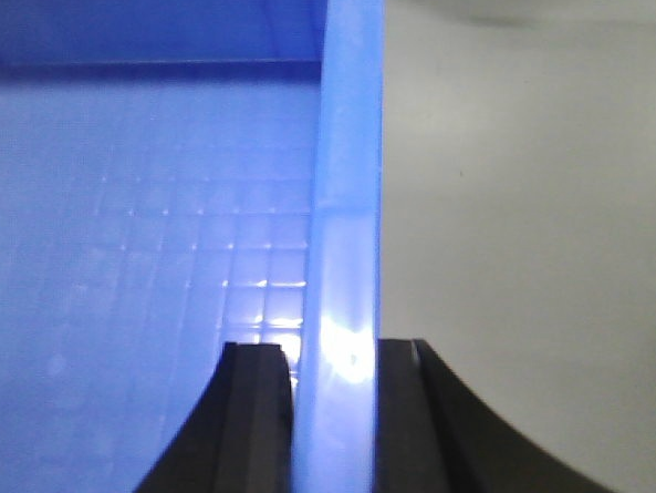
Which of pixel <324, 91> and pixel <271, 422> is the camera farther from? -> pixel <324, 91>
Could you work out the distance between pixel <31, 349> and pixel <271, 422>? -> 234 mm
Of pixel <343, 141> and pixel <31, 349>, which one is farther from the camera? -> pixel <31, 349>
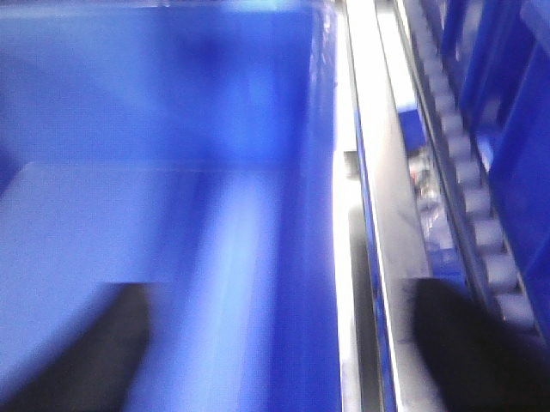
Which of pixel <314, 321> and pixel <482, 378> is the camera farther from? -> pixel <314, 321>
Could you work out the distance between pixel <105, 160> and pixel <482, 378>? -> 407 mm
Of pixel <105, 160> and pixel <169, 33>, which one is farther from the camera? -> pixel <105, 160>
